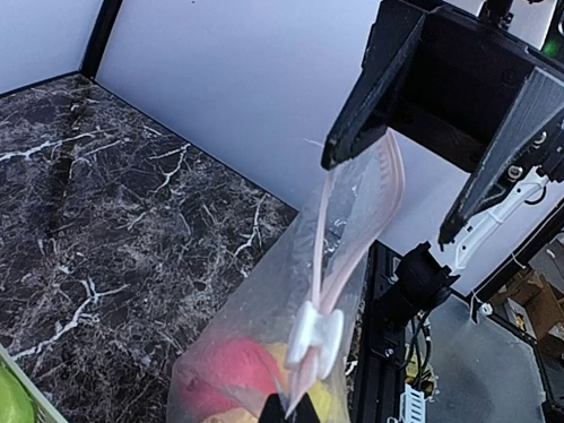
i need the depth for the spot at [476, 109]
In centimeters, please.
16.4 centimetres

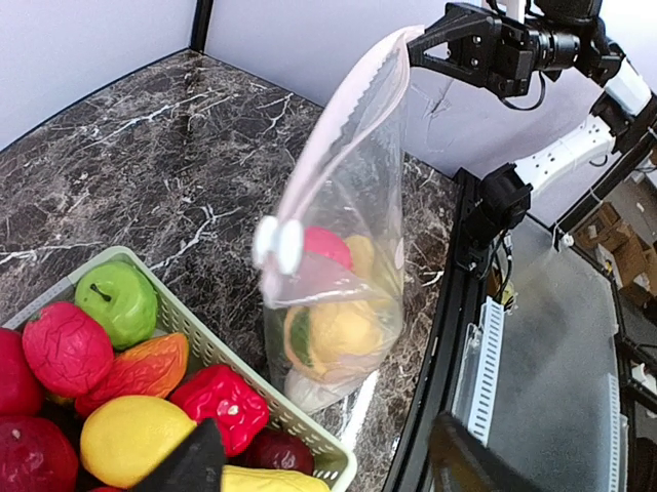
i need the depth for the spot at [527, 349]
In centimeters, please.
49.0 centimetres

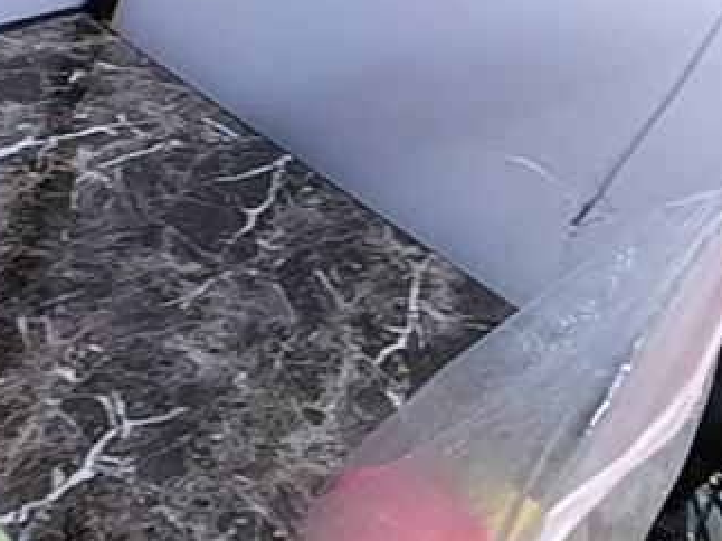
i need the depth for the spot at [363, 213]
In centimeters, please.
75.9 centimetres

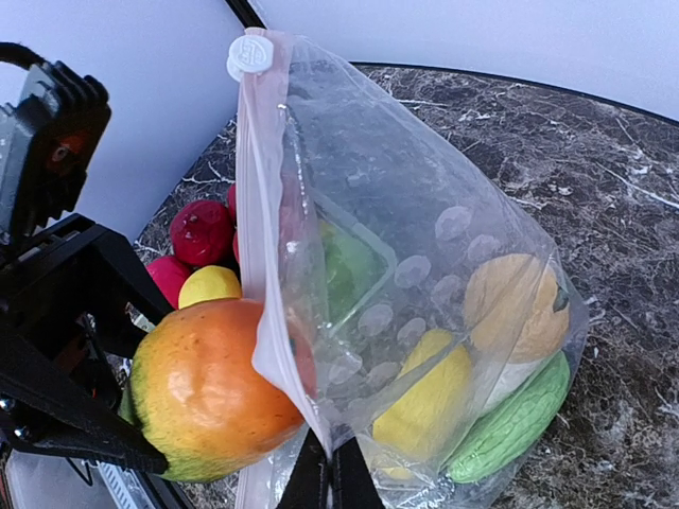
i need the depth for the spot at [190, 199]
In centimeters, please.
63.8 centimetres

